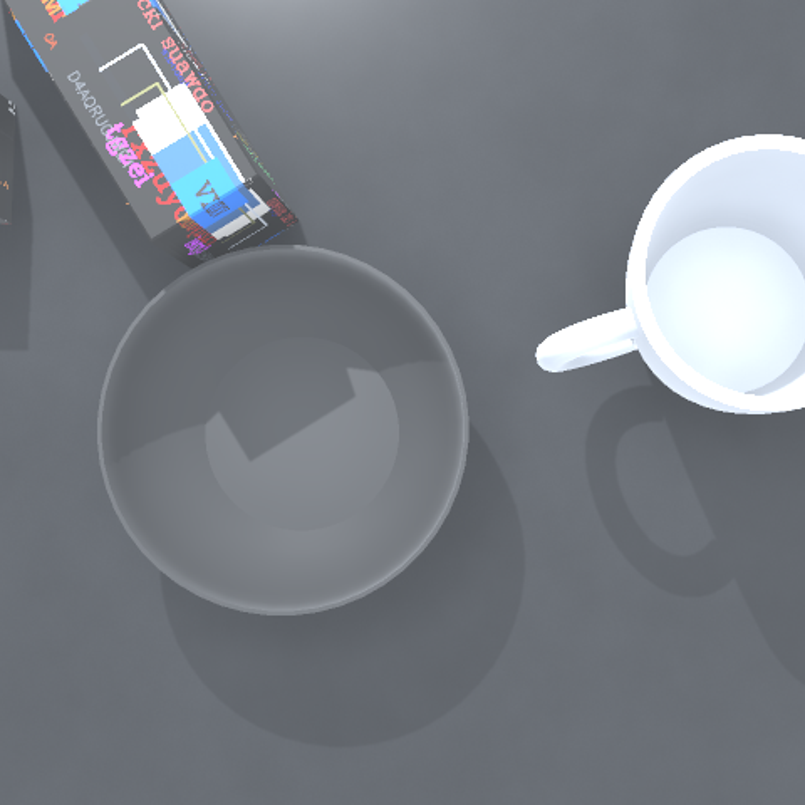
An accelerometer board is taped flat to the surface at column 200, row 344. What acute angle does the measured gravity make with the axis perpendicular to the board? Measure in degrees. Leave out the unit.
47
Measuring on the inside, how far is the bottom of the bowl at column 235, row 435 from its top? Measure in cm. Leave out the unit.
4.5
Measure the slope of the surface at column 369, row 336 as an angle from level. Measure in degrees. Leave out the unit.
43
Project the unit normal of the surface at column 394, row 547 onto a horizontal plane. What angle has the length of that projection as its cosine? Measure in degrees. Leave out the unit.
30
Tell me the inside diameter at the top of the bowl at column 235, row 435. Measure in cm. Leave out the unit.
12.2
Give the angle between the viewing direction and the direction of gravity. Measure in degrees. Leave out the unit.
5
